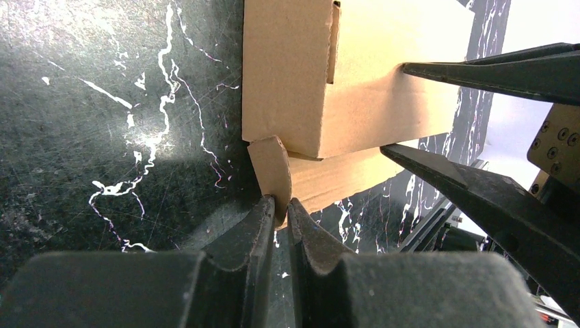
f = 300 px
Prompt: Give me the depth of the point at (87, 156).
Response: Around 107mm

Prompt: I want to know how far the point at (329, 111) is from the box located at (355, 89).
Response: Around 20mm

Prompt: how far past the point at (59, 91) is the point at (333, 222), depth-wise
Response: Around 146mm

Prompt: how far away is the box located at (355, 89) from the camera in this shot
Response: Around 130mm

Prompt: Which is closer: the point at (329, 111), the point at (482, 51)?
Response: The point at (329, 111)

